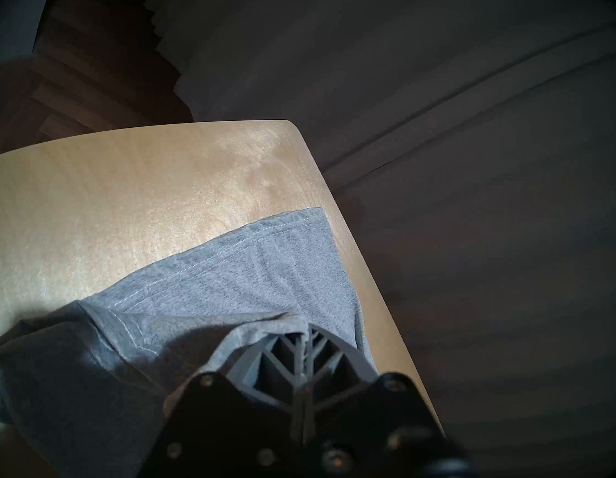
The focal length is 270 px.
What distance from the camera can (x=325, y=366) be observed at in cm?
9.5

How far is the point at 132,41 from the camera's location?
1.060 m

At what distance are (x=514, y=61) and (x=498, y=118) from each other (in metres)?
0.150

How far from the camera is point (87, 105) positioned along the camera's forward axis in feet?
2.768

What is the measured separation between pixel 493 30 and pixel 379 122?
0.382 m

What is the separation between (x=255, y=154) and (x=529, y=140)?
717 mm

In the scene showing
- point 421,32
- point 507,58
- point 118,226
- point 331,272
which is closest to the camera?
point 118,226

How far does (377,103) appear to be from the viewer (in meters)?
0.765

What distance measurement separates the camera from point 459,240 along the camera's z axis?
78.4 centimetres

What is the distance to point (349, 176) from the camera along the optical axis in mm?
890

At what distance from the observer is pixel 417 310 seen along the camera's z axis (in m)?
0.930

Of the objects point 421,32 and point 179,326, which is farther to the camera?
point 421,32

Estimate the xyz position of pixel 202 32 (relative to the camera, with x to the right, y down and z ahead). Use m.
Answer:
(-0.421, -0.832, 0.980)

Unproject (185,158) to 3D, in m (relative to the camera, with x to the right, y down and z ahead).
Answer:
(-0.101, -0.067, 0.218)

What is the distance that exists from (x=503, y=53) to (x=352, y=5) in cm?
43.2

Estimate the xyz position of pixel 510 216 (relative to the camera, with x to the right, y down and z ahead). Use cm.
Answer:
(56.1, -6.6, 68.9)

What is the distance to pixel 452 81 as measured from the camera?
0.647m

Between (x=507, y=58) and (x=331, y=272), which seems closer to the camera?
(x=331, y=272)

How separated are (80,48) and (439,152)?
1.416 metres

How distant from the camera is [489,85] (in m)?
0.606

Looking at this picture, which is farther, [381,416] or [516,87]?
[516,87]

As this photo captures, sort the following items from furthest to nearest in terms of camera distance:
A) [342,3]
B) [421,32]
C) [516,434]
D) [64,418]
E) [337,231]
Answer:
1. [516,434]
2. [342,3]
3. [421,32]
4. [337,231]
5. [64,418]

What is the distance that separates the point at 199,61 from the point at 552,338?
1.634m
